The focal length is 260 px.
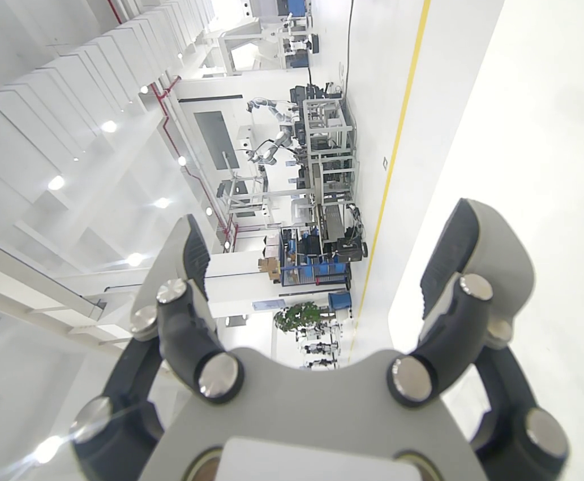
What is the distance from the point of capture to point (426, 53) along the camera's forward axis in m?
1.44

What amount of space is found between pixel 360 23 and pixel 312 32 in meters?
3.44

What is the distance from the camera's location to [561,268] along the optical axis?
210 millimetres

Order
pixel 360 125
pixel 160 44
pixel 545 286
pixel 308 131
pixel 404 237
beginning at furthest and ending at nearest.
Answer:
pixel 160 44
pixel 308 131
pixel 360 125
pixel 404 237
pixel 545 286

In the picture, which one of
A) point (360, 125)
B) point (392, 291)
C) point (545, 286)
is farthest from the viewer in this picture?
point (360, 125)

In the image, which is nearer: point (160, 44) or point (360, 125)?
point (360, 125)

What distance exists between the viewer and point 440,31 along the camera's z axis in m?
1.25

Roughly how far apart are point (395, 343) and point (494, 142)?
69.8 cm

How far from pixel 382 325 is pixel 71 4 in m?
7.14

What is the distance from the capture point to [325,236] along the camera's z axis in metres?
4.64

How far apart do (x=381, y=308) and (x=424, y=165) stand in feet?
7.83

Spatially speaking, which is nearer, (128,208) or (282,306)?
(128,208)

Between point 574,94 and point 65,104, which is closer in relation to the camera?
point 574,94

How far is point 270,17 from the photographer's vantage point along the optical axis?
16.363ft

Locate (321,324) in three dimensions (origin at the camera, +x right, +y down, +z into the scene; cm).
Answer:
(83.7, 214.5, 710.0)

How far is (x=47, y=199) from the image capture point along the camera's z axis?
3.82 metres

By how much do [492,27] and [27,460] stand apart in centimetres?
640.8

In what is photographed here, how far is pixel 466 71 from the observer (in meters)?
1.11

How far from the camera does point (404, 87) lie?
6.000 ft

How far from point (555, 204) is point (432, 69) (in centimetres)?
177.7

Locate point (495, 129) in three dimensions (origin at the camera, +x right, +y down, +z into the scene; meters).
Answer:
(0.234, -0.126, 0.248)

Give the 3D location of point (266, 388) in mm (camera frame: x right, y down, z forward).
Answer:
(-5, 32, 64)

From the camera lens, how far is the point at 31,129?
3.01m
